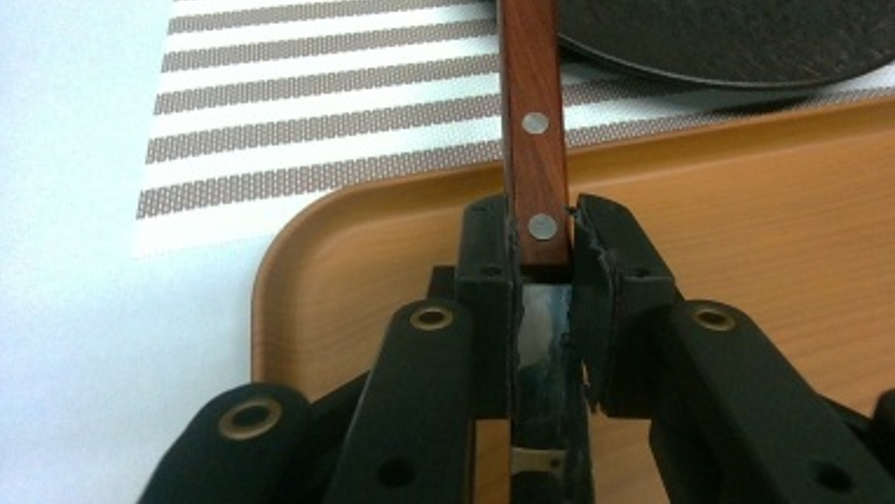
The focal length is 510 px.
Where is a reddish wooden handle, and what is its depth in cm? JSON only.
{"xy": [525, 5], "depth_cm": 11.7}
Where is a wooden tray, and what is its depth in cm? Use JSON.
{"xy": [814, 212], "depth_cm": 16.7}
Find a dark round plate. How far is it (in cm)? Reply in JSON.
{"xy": [743, 15], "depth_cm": 21.3}
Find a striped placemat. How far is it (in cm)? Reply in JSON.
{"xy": [326, 94], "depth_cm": 19.2}
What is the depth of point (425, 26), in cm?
21.4
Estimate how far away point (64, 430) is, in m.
0.13
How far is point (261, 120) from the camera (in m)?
0.18
